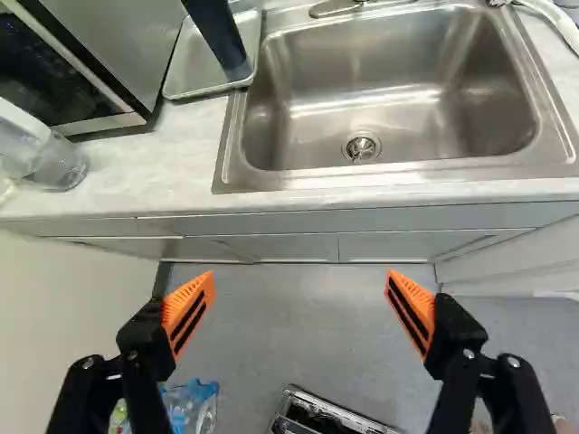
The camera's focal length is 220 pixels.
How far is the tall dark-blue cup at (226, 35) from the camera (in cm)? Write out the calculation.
Physical span ≈ 5.5 cm
Edges: (209, 46), (238, 29)
Span in pixels = √((238 - 209)² + (46 - 29)²) = 34 px
Distance from the camera = focal length × physical span / span in pixels = 220 × 5.5 / 34 = 35.6 cm
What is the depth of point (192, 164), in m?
0.386
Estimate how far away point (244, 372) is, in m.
0.881
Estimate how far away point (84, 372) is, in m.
0.094
